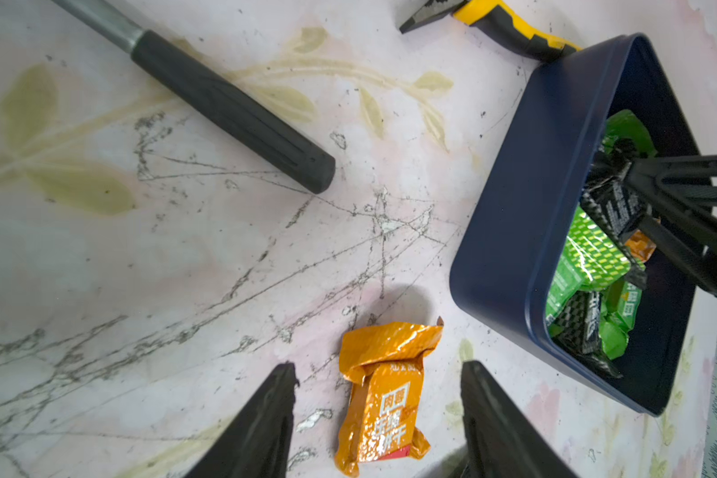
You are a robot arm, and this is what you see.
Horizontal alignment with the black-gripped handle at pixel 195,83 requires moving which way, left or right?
left

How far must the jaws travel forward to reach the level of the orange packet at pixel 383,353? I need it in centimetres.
3.8 centimetres

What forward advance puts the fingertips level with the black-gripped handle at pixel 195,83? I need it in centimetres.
5.4 centimetres

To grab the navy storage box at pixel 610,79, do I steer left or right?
right

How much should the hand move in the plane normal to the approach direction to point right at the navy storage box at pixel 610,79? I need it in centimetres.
right: 12.9 centimetres; up: 7.3 centimetres

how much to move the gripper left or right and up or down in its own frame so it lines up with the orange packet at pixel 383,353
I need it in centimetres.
right: 0.2 centimetres; down: 3.6 centimetres

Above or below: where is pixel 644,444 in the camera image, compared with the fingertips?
below

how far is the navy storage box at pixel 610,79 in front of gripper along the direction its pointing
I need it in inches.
4.6 inches

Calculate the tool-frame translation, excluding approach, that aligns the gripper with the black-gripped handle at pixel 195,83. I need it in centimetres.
left: 6.6 centimetres; up: 7.7 centimetres

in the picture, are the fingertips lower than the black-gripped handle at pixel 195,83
yes

